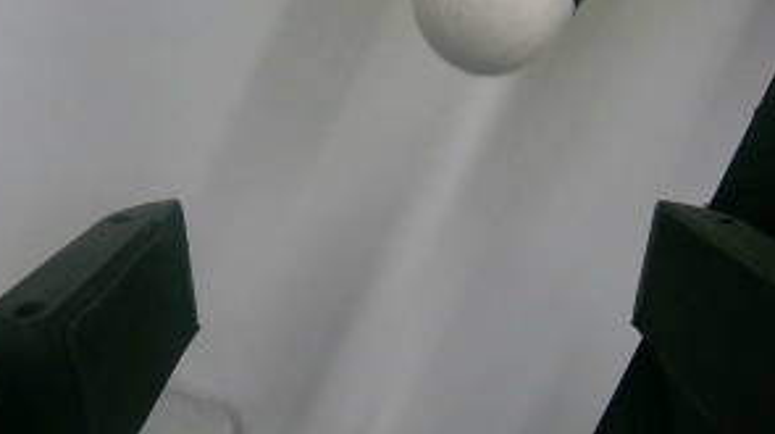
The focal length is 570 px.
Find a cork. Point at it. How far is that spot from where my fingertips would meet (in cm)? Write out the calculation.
Where the fingertips would meet: pixel (417, 244), depth ≈ 10.8 cm
Cork: pixel (492, 3), depth ≈ 8.6 cm
Ahead = object depth − fingertip depth = 8.6 − 10.8 = -2.2 cm
Right of the fingertips ≈ 1.1 cm
Down from the fingertips ≈ -3.6 cm
Straight-line distance = √(ahead² + right² + down²) = √((-2.2)² + 1.1² + (-3.6)²) = 4.4 cm
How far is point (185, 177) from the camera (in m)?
0.17
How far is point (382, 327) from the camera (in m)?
0.19
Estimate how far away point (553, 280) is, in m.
0.20
